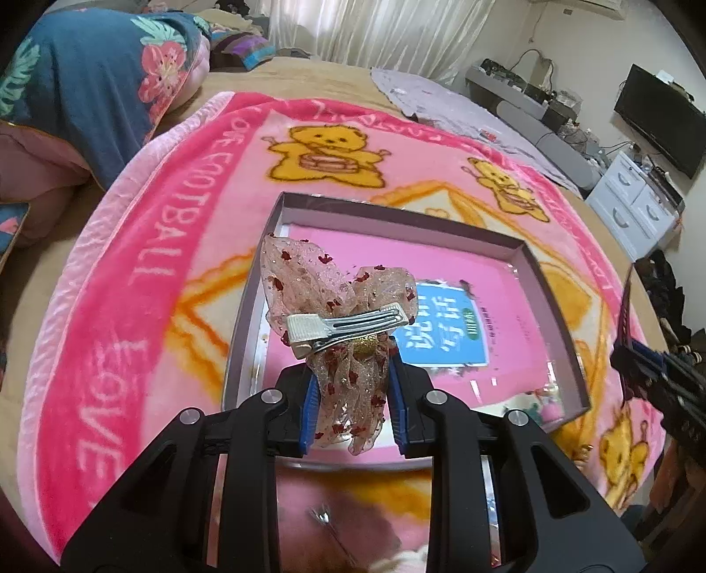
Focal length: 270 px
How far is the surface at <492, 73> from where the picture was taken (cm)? 187.4 centimeters
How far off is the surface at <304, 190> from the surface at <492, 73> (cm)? 293.4 centimeters
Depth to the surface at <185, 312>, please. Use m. 0.189 meters
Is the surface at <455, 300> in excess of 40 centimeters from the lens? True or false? false
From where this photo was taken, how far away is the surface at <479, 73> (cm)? 188.9 centimeters
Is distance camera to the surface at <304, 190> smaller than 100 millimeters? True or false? false
